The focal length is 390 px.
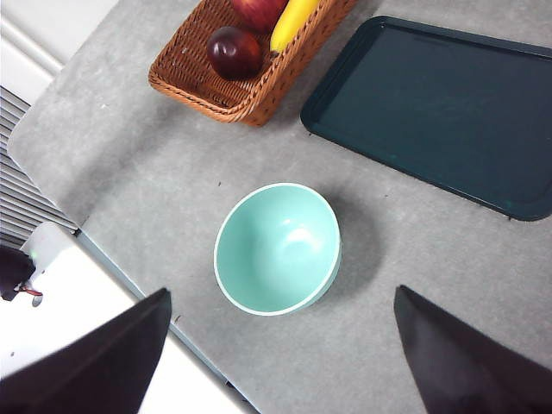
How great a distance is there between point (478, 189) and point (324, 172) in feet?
0.476

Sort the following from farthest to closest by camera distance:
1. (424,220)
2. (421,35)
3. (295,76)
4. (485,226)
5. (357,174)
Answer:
(295,76) > (421,35) > (357,174) > (424,220) > (485,226)

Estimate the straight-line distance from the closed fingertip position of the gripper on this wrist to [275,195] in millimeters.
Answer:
235

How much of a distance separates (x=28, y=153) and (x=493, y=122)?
2.254 feet

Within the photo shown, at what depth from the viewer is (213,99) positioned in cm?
51.3

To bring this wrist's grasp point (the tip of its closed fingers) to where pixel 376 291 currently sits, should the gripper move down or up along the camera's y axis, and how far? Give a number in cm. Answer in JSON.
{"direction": "down", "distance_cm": 4.5}

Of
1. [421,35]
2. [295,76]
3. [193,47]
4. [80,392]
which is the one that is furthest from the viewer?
[193,47]

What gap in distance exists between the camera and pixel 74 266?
501mm

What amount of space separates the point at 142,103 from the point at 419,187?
423 millimetres

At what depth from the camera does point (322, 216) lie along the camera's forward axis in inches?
13.65

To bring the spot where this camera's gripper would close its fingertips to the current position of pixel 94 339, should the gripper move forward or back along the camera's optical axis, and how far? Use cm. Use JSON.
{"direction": "back", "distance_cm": 3.4}

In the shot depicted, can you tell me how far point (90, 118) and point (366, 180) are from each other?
1.530ft

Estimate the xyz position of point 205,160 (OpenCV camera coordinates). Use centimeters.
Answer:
(-9.6, -5.6, 48.4)

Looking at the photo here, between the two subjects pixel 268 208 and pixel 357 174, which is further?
pixel 357 174

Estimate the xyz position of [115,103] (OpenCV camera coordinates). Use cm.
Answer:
(-26.2, -16.0, 61.0)

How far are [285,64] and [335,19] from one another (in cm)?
10.9

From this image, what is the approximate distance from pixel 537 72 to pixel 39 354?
0.614m

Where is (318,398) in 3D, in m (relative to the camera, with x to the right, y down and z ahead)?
(0.030, 0.161, 0.325)

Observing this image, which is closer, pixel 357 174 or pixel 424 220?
pixel 424 220

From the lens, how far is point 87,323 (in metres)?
0.456

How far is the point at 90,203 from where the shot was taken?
1.765ft

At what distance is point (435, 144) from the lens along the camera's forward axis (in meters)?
0.367

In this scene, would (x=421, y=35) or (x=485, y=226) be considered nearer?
(x=485, y=226)

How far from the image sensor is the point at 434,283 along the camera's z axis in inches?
12.75

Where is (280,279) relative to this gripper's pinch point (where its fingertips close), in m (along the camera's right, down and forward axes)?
(-0.003, 0.041, 0.244)

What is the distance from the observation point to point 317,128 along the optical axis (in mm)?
430

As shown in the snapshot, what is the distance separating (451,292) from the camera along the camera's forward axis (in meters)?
0.316
